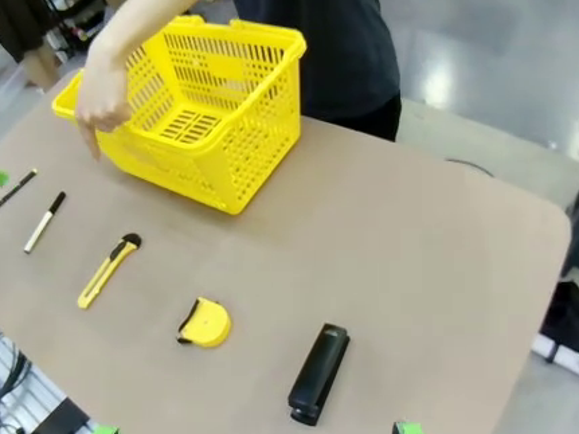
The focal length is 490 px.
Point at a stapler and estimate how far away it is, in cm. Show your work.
Pixel: (320, 374)
Opposite edges: (298, 420), (336, 325)
Size in pixels = √((336 − 298)² + (420 − 325)²) = 102 px
True size ≈ 11.9 cm
Depth = focal length × true size / size in pixels = 490 × 11.9 / 102 = 57.2 cm
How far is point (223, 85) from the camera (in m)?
0.790
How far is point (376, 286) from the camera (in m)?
0.617
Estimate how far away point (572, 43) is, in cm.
200.7
